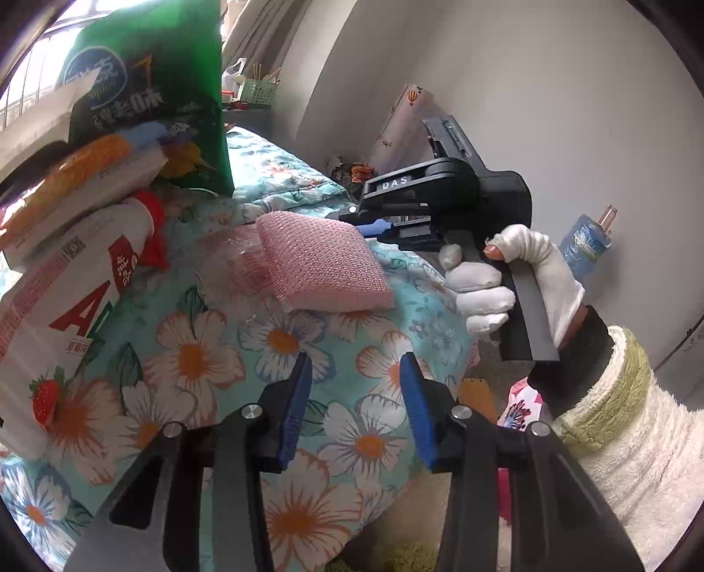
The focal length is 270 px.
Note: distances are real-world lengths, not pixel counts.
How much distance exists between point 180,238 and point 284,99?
1.35 meters

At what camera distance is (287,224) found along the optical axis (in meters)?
0.19

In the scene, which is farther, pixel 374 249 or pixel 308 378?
pixel 374 249

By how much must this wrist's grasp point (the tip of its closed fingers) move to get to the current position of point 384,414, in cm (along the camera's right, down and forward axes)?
(2.1, 4.1, 3.2)

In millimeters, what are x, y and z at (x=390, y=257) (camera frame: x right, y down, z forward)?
(43, -43, 297)

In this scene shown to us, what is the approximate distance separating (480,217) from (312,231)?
0.423 feet

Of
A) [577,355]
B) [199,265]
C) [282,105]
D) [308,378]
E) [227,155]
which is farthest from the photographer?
[282,105]

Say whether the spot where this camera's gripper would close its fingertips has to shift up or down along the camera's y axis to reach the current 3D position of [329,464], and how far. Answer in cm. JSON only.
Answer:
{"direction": "down", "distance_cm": 5.4}

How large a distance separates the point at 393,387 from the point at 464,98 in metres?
1.74

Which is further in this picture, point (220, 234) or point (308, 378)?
point (220, 234)

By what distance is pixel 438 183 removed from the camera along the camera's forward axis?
0.17 m

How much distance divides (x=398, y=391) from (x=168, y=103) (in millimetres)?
274

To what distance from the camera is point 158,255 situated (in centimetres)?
16.3

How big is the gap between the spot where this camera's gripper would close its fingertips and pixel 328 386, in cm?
4.3

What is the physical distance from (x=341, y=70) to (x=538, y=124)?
1156 mm

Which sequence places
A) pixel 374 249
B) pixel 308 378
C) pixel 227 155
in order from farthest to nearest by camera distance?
pixel 374 249 > pixel 227 155 > pixel 308 378

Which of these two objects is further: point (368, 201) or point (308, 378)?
point (368, 201)

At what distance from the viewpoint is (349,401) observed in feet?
0.53

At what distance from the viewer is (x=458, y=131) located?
18.9 cm

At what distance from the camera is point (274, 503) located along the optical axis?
0.10 meters

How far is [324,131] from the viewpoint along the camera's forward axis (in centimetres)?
134.0

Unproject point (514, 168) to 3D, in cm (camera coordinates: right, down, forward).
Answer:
(96.6, -75.8, 127.0)

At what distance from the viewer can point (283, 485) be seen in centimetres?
10.7

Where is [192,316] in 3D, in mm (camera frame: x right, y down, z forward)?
(-104, 13, 155)

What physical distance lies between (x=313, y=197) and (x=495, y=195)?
0.714 feet

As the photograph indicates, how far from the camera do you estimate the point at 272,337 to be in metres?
0.17

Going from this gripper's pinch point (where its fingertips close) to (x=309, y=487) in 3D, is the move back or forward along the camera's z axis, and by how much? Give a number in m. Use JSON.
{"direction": "back", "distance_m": 0.020}
